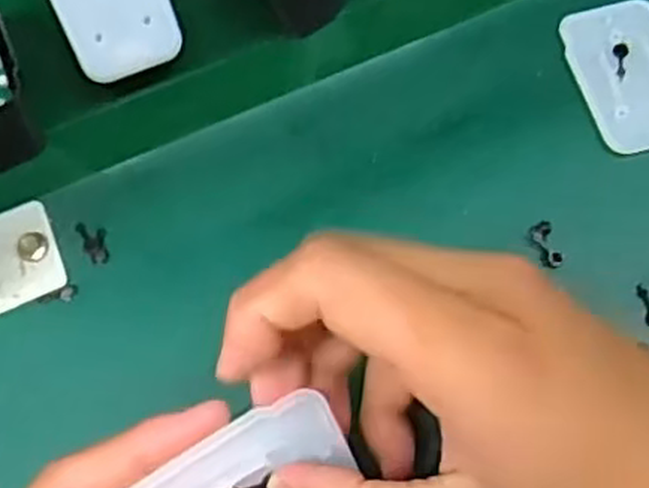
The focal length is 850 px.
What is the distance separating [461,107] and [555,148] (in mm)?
43

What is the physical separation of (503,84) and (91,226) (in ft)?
0.584

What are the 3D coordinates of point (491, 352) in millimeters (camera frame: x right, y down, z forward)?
(38, 25, 191)

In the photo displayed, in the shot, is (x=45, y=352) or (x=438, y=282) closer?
(x=438, y=282)

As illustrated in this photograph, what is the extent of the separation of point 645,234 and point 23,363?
0.819ft

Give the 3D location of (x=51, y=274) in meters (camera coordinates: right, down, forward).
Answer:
(-0.107, 0.012, 0.347)

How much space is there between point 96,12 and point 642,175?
0.768 ft

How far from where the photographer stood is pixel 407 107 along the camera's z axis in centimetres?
35.4

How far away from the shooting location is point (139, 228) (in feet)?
1.148

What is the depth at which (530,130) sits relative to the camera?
13.60 inches

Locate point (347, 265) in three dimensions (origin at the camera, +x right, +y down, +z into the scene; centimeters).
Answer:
(0.6, 0.5, 19.8)

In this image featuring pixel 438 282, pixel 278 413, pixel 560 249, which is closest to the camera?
pixel 438 282

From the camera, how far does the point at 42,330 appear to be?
34.5 cm

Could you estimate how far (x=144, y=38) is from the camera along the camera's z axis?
362mm

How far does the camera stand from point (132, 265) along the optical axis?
0.347 m

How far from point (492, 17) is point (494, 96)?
0.135 ft

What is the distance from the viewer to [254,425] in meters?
0.235

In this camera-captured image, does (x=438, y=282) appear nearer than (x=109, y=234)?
Yes

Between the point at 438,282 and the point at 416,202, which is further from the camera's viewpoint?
the point at 416,202

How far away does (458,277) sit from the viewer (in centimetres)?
20.0

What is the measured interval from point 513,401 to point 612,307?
15.2cm

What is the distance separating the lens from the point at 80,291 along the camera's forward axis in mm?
347

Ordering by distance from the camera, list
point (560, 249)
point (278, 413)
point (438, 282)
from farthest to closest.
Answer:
point (560, 249) → point (278, 413) → point (438, 282)
